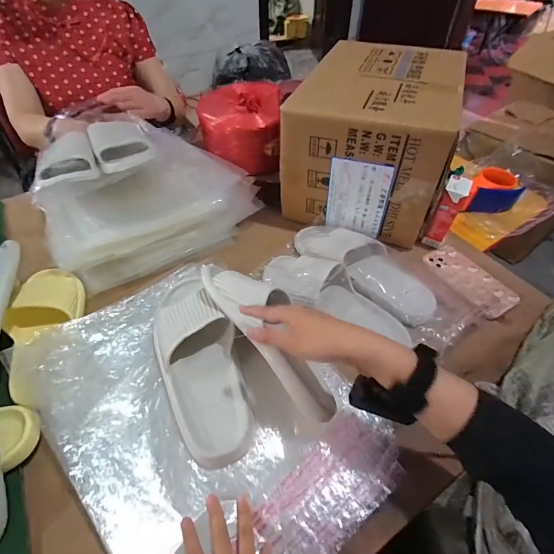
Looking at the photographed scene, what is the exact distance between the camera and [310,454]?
423 millimetres

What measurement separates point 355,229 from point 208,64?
197.3 cm

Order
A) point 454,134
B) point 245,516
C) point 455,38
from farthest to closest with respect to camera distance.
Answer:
point 455,38 > point 454,134 > point 245,516

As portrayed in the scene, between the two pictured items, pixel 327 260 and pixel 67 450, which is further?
pixel 327 260

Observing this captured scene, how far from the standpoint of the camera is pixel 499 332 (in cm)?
55.1

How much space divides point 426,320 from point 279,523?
36.6cm

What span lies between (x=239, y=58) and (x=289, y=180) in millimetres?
1816

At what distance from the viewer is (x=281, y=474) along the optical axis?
41.5cm

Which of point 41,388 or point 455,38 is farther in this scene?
point 455,38

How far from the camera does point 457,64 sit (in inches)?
26.26

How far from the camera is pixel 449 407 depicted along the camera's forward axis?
320 millimetres

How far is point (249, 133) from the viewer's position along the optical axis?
0.788 meters

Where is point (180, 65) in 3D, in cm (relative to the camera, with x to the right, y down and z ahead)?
(-59.5, -130.6, 210.3)

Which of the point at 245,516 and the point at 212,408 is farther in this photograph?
the point at 212,408

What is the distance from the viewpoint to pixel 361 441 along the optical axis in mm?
430

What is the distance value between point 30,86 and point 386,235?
908mm

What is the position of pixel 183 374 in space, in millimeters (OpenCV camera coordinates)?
(-130, 135, 472)

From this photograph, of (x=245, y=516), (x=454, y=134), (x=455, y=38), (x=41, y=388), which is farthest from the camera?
(x=455, y=38)

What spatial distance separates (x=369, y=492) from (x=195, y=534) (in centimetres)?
20.5

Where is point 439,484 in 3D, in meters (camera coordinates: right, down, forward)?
(0.197, 0.252, 0.413)

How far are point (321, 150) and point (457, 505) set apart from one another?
558mm

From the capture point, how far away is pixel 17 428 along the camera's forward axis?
43.3cm

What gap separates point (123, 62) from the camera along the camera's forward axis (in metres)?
0.899
